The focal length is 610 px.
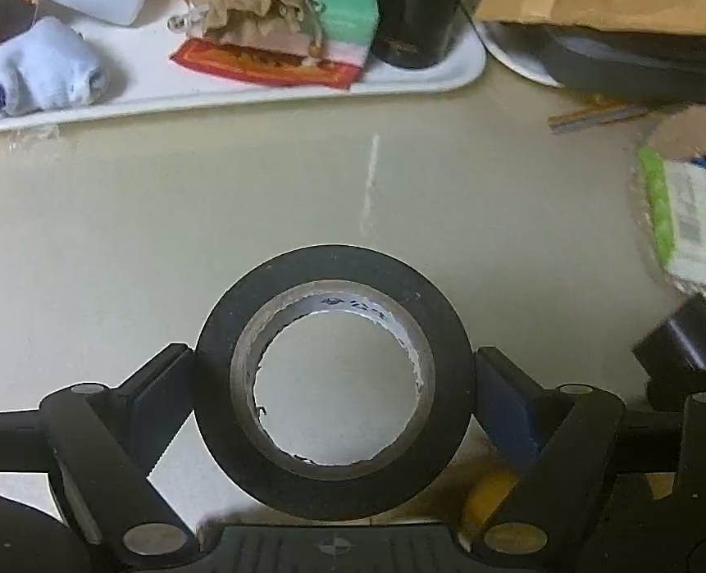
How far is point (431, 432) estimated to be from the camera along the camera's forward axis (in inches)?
5.60

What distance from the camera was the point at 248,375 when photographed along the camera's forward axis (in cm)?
14.8

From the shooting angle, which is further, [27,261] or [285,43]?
[285,43]

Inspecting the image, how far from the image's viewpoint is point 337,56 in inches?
16.32

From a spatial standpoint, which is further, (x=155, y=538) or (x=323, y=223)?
(x=323, y=223)

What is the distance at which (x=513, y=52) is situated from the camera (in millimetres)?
463

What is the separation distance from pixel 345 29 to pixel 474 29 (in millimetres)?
131

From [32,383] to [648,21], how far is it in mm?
435

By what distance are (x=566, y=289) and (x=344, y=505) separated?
269 mm

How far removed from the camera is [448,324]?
149mm

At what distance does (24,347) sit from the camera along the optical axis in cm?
29.8

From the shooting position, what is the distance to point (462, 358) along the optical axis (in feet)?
0.480

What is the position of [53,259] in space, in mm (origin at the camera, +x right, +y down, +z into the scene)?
(-176, -13, 328)

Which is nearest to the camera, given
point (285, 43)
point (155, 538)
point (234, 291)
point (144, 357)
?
point (155, 538)

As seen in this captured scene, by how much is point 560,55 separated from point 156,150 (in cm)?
29.7

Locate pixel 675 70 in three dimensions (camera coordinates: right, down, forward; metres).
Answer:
(0.248, -0.158, 0.396)

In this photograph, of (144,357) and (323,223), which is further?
(323,223)

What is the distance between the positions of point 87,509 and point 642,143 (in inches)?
17.41

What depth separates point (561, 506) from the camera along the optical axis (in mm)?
71

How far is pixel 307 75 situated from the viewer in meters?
0.409

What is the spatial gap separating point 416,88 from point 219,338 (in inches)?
12.49

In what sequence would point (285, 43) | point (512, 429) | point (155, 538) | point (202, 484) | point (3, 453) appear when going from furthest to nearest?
point (285, 43) → point (202, 484) → point (512, 429) → point (3, 453) → point (155, 538)

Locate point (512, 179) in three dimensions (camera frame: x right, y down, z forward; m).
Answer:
(0.110, -0.072, 0.406)
